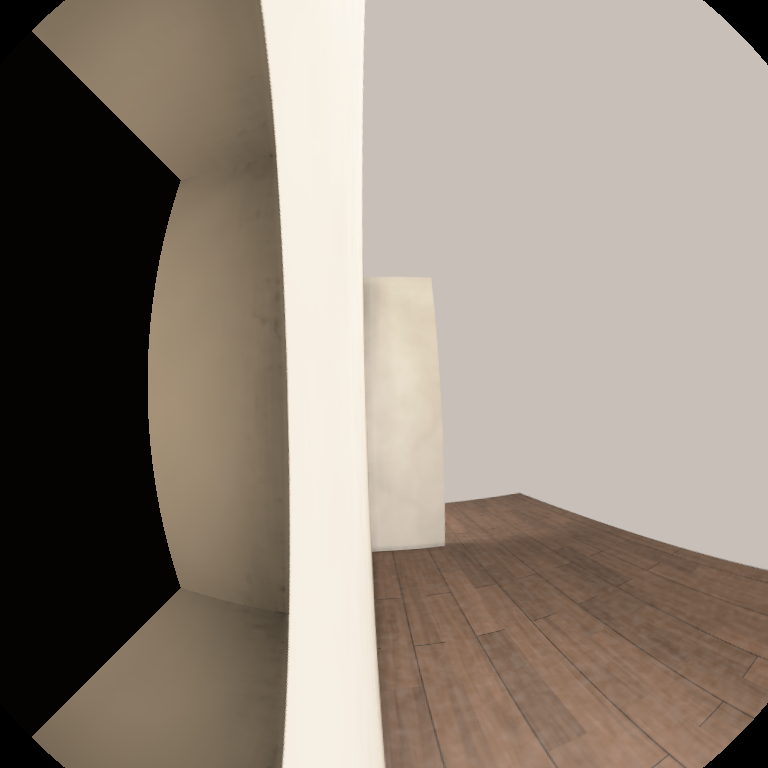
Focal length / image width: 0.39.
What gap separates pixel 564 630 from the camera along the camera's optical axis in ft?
2.332

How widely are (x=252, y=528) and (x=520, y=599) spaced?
1441 millimetres

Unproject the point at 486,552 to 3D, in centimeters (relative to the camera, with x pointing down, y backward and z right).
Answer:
(106.0, -161.4, 64.5)

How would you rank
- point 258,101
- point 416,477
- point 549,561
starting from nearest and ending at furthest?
1. point 258,101
2. point 549,561
3. point 416,477

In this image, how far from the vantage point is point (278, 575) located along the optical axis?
142 millimetres

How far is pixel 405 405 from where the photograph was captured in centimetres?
194.4

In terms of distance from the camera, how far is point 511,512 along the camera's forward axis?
7.782ft

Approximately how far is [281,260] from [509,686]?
113.1cm

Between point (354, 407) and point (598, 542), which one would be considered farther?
point (598, 542)

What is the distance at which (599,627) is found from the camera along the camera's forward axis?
2.127 feet

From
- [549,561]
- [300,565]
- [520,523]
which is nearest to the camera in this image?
[300,565]

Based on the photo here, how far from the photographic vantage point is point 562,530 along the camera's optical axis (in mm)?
1721

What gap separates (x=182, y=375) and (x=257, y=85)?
151mm

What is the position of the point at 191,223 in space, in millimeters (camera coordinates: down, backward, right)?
(-51, -72, -61)

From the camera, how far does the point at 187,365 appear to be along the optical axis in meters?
0.078

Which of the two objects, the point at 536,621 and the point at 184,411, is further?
the point at 536,621

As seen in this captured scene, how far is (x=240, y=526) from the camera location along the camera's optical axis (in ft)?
0.349

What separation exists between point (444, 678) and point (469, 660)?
0.123 metres

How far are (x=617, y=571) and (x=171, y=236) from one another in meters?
1.830

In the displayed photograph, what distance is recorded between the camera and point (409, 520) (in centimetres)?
183.1

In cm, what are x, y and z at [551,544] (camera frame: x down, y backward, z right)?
(103.3, -153.7, 107.8)

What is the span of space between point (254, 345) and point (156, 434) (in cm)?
8.4

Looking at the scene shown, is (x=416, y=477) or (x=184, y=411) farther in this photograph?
(x=416, y=477)
